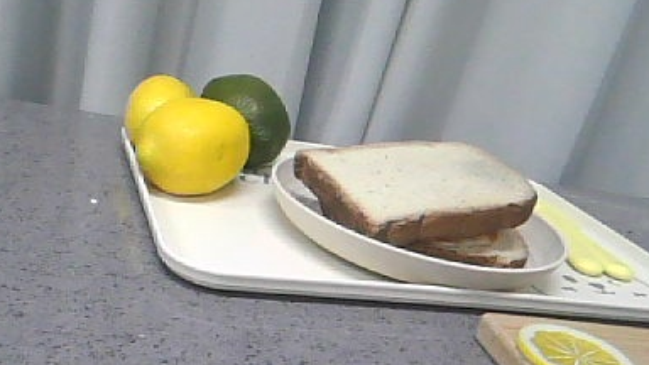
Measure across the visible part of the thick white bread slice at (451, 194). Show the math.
Actual size ≈ 14.1 cm
Opposite edges: (315, 194), (534, 194)
Size in pixels = 534 − 315 = 219 px
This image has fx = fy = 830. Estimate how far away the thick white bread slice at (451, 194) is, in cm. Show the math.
Depth = focal length × actual size ÷ size in pixels = 830 × 14.1 ÷ 219 = 53.4 cm
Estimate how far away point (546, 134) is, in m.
0.815
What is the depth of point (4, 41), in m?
0.669
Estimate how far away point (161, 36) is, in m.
0.701
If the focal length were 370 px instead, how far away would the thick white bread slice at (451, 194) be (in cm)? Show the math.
Depth = focal length × actual size ÷ size in pixels = 370 × 14.1 ÷ 219 = 23.8 cm
